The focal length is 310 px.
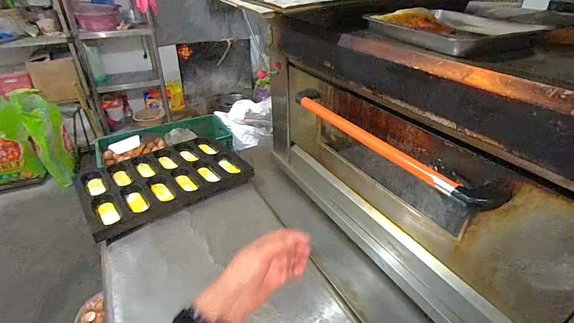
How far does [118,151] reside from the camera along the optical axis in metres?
1.632

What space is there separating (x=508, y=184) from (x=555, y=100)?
0.545 feet

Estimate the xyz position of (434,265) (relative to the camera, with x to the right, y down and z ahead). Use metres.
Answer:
(0.365, 0.256, 0.762)

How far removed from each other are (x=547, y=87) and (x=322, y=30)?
534 mm

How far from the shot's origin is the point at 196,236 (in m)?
1.013

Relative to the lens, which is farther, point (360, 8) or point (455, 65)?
point (360, 8)

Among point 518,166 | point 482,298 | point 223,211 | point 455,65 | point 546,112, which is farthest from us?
point 223,211

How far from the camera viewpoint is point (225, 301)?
0.361 meters

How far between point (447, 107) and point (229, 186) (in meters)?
0.904

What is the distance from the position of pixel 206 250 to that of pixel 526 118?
2.854 ft

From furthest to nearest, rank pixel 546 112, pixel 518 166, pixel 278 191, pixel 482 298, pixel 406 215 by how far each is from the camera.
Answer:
pixel 278 191
pixel 406 215
pixel 482 298
pixel 518 166
pixel 546 112

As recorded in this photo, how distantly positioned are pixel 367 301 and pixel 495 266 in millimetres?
361

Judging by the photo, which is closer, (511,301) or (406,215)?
(511,301)

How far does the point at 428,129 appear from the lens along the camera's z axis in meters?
0.649

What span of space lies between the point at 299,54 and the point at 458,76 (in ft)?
1.826

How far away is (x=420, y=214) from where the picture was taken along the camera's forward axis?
2.510ft

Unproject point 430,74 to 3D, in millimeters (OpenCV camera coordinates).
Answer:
(272, -165, 586)

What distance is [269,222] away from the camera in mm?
1090

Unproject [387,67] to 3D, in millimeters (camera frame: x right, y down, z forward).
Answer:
(217, -204, 669)

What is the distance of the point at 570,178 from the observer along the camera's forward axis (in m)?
0.455

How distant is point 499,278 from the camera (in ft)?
2.057

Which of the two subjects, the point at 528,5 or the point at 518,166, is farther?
the point at 528,5

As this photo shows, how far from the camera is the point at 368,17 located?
2.547 ft
